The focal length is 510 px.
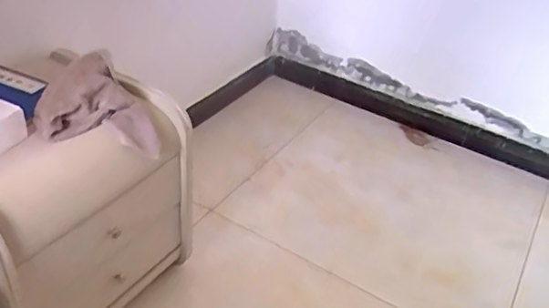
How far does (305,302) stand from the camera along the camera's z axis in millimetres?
1366

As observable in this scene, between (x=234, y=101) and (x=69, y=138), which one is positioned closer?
(x=69, y=138)

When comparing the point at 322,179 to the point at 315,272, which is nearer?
the point at 315,272

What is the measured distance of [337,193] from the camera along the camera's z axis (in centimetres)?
167.5

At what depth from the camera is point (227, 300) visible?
1246mm

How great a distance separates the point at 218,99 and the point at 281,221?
0.476m

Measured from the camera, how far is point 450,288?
4.224 feet

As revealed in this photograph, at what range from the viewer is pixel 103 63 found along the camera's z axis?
97.5cm

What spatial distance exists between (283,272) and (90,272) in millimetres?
624

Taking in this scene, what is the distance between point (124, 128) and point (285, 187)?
640mm

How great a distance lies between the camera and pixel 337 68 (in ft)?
6.752

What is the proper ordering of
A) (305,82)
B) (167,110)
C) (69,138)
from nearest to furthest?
(69,138) → (167,110) → (305,82)

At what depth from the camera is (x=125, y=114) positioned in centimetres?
97.6

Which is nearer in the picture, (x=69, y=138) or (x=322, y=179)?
(x=69, y=138)

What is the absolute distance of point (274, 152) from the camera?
164.8 centimetres

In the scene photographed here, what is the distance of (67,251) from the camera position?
0.924 metres

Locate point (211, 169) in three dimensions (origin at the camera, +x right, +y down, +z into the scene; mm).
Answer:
(-198, 47, 1606)

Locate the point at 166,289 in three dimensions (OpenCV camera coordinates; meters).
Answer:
(-0.252, 0.316, 1.202)

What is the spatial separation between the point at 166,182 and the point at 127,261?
0.172 meters

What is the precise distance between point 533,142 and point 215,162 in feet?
3.578

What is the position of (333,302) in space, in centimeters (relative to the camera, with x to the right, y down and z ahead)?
(15.0, 37.8, 131.4)

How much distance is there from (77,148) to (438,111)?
1405mm

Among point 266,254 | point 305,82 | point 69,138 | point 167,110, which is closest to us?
point 69,138
